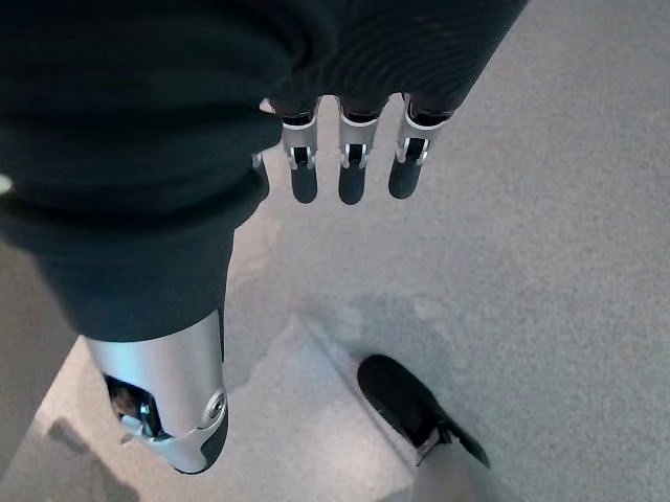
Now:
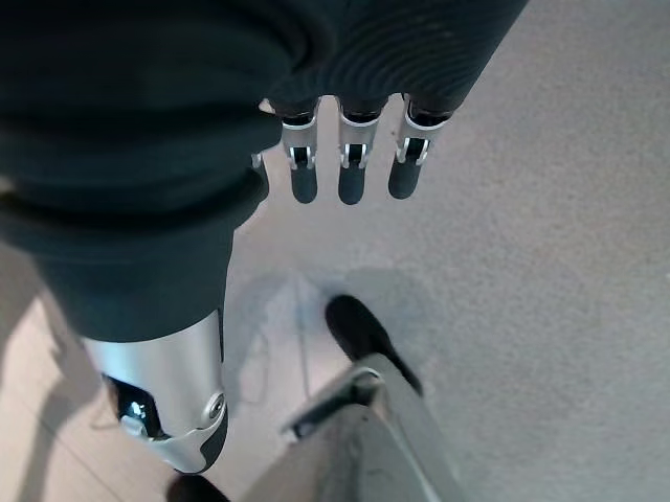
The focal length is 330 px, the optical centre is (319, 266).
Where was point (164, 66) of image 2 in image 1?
on the gripper
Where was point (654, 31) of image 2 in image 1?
[635, 52]
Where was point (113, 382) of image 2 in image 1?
on the gripper
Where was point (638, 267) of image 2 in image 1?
out of view
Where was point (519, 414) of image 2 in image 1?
[602, 467]
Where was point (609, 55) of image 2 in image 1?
[597, 80]
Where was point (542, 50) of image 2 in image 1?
[530, 85]
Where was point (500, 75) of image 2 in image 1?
[495, 113]
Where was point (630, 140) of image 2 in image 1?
[640, 155]
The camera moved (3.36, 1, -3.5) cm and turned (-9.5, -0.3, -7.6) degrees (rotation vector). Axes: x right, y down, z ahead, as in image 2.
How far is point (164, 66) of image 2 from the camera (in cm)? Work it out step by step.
In image 1: it moves with the camera, so can't triangulate
Depth by eye ≈ 4.9 cm
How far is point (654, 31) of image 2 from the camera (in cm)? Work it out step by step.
In image 1: (635, 52)
Lens distortion: too large to triangulate
Depth by eye ≈ 47.3 cm
